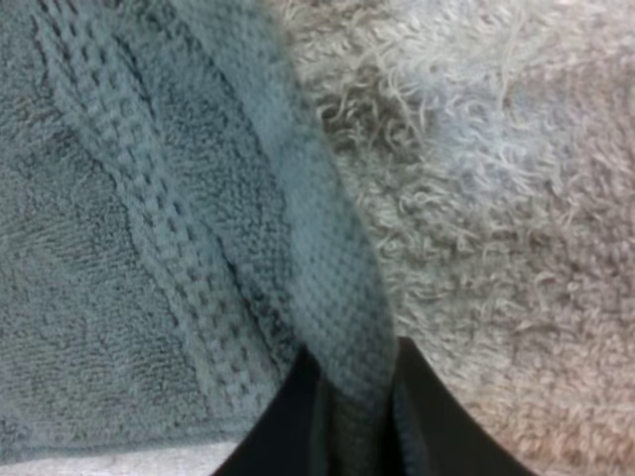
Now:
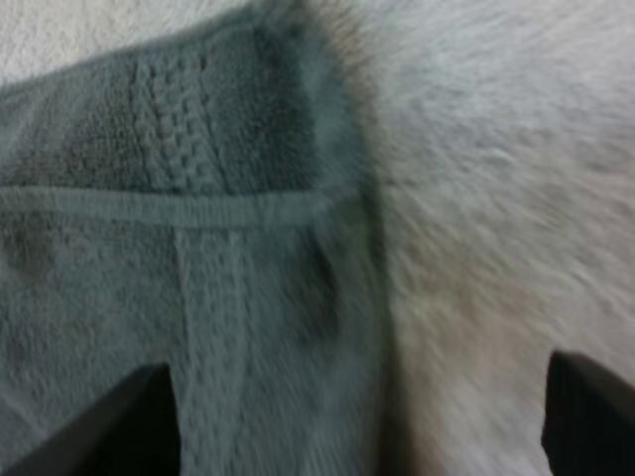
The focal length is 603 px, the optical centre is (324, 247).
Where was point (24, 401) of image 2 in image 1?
out of view
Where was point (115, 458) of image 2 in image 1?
on the gripper
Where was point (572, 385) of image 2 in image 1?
on the gripper
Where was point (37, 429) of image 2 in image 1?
out of view
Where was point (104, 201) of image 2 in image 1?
out of view
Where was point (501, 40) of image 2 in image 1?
out of view
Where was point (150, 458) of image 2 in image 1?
on the gripper
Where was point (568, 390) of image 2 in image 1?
on the gripper
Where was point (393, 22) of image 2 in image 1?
out of view
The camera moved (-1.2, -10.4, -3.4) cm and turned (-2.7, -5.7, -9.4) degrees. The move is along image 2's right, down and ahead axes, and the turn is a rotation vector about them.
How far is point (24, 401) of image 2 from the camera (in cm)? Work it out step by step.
Same point in image 1: out of view, so can't triangulate
Depth by eye ≈ 18.6 cm
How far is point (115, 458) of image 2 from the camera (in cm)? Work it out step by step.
Same point in image 1: it moves with the camera, so can't triangulate
Depth by eye ≈ 7.6 cm
